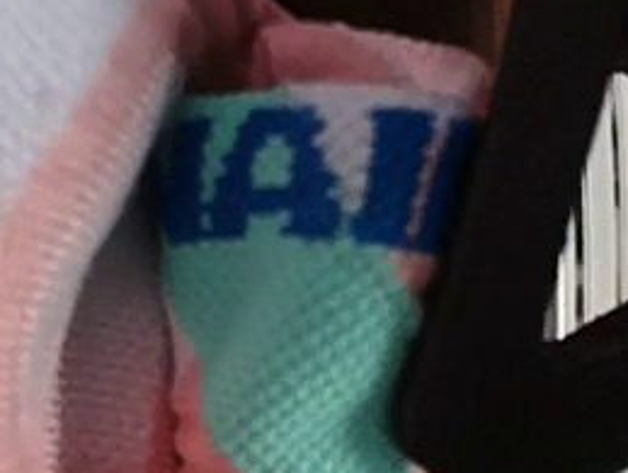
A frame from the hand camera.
Please tell me the depth of the point at 590,134 as seen from the camera. about 0.067 m
Can you tell how far the point at 534,103 is from the camera? about 0.068 m
How far into the scene is the point at 64,365, counting from the camera? about 0.081 m
How far is the point at 260,149 from where the picture was taken? about 0.076 m
Checking: how far is the point at 76,127 from my camera right now? about 0.074 m
From this vantage point, how far off is the point at 488,411? about 0.074 m
What's the camera depth reading for the point at 505,449? about 0.074 m
How far apart are the point at 260,149 and the point at 534,103 in real space, point to point? about 0.025 m
